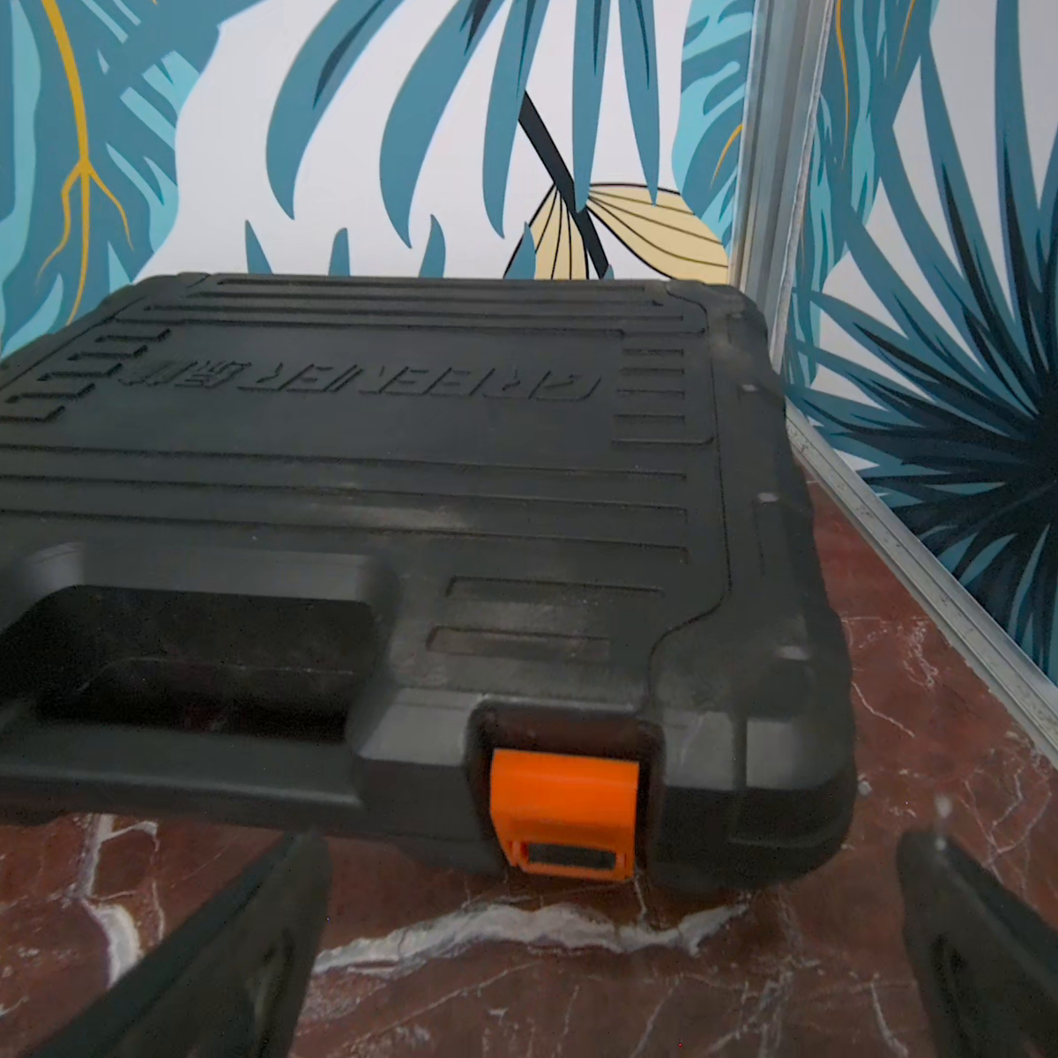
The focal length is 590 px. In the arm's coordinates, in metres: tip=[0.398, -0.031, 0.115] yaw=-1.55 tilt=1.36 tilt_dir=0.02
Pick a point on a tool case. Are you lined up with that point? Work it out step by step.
Tool case: pixel (325, 459)
Spot straight below the gripper: (621, 1045)
Error right in the picture ≈ -0.104 m
Error up in the picture ≈ 0.139 m
Picture right, in the arm's axes = (cos(yaw), sin(yaw)) = (cos(-1.55), sin(-1.55)) = (0.021, -1.000)
Picture up, in the arm's axes = (-sin(yaw), cos(yaw)) = (1.000, 0.021)
Move = error right × picture right + error up × picture up = -0.104 × (0.021, -1.000) + 0.139 × (1.000, 0.021) = (0.137, 0.107) m
Goal = tip + move = (0.398, -0.031) + (0.137, 0.107) = (0.535, 0.076) m
Distance to move = √(0.137² + 0.107²) = 0.174 m
Lined up (within 0.02 m)? 0.174 ≥ 0.02, so no
